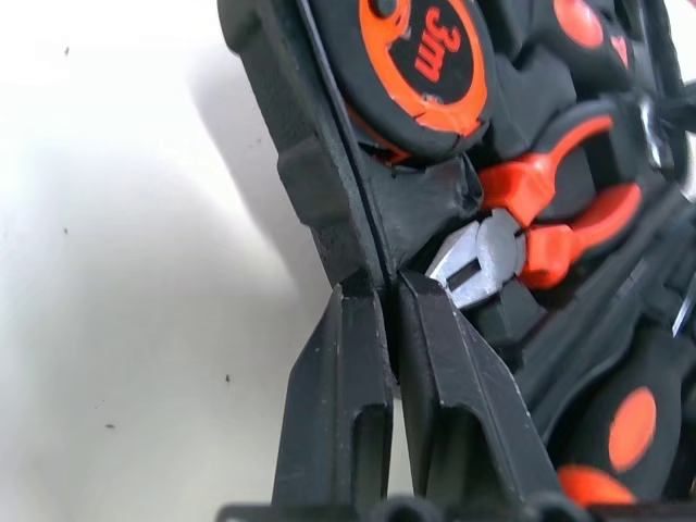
The actual distance between pixel x=371, y=25 and pixel x=581, y=398 is close to 119 millimetres.
Seen from the camera, pixel x=523, y=59 lies at a depth of 135 millimetres.
Measured point to point, pixel x=160, y=187 and pixel x=604, y=81 are 163 millimetres apart.
The Euclidean distance from pixel x=419, y=286 to pixel x=420, y=122 measures 39 millimetres.
Pixel x=604, y=81 has a depth from the camera of 158 millimetres.
